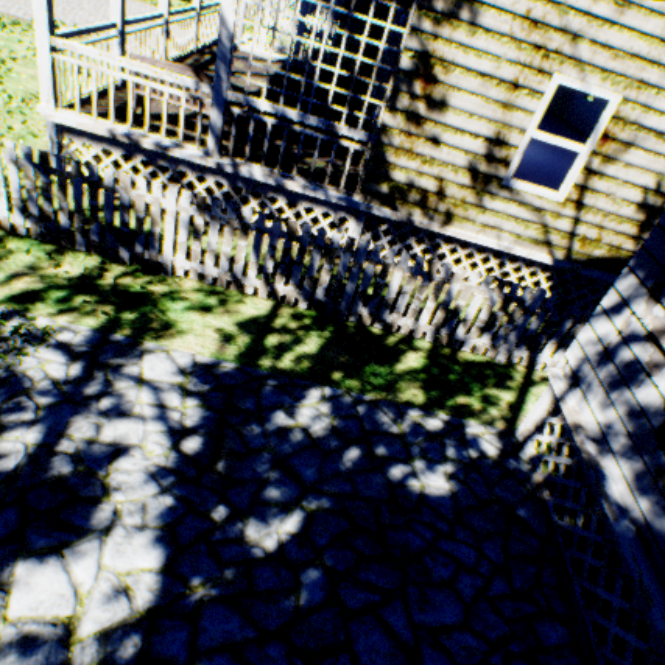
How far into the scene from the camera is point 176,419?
16.5 feet

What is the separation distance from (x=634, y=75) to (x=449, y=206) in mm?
2954

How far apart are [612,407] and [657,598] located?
1.68 meters

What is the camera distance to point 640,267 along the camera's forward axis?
15.6ft

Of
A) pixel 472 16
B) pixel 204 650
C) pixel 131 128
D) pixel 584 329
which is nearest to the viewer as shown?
pixel 204 650

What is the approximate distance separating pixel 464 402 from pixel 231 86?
6.09 m

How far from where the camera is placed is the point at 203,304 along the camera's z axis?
6720mm

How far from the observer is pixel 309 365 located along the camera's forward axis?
6281 mm

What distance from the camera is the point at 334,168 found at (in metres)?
9.41

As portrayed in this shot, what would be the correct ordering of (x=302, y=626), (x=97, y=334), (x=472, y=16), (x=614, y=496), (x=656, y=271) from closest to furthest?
1. (x=302, y=626)
2. (x=614, y=496)
3. (x=656, y=271)
4. (x=97, y=334)
5. (x=472, y=16)

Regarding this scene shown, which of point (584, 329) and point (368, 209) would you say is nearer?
point (584, 329)

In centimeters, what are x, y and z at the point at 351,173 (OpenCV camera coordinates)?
(35, -295, 946)

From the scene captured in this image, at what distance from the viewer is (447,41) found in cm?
687

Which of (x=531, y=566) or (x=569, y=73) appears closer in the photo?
(x=531, y=566)

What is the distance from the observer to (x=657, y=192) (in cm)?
780

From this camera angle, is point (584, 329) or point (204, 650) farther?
point (584, 329)

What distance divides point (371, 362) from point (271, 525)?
2856 millimetres

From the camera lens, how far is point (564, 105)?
2510 cm

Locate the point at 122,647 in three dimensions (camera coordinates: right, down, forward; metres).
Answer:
(-1.44, 2.17, 3.35)

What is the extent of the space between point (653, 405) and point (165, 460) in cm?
432

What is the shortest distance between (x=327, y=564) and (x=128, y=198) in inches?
196

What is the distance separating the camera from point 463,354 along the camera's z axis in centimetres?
741

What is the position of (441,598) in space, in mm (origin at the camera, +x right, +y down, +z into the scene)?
(947, 2317, 4222)
